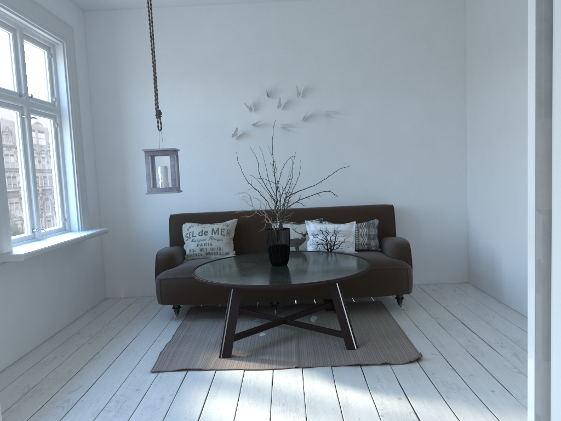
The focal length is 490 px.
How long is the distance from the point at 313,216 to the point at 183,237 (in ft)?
4.02

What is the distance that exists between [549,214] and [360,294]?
2.88m

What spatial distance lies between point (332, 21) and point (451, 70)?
48.7 inches

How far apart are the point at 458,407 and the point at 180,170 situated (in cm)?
336

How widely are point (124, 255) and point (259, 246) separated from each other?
1.42m

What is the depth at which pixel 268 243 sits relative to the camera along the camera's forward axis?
3520mm

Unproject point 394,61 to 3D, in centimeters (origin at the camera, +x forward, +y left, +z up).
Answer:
(469, -110, 152)

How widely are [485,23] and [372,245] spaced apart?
2.16 m

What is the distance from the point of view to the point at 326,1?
15.2 feet

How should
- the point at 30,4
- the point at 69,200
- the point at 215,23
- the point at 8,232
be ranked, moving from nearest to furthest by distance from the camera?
1. the point at 8,232
2. the point at 30,4
3. the point at 69,200
4. the point at 215,23

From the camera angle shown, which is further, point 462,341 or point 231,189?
point 231,189

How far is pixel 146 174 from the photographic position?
344 cm

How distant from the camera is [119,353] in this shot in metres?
3.32

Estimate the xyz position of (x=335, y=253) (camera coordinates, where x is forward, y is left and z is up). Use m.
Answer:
(3.99, -0.45, -0.28)

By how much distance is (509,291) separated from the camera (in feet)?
13.0

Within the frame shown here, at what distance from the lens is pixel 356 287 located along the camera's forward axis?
389cm

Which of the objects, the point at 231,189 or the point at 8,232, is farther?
the point at 231,189

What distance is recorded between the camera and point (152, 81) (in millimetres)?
4723

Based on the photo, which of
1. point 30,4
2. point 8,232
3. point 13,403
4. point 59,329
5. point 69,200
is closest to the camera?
point 13,403

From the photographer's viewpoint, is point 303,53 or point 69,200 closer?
point 69,200

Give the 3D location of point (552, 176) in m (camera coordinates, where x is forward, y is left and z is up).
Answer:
(1.07, -0.60, 0.09)

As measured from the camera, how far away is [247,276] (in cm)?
325

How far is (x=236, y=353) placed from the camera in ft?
10.5
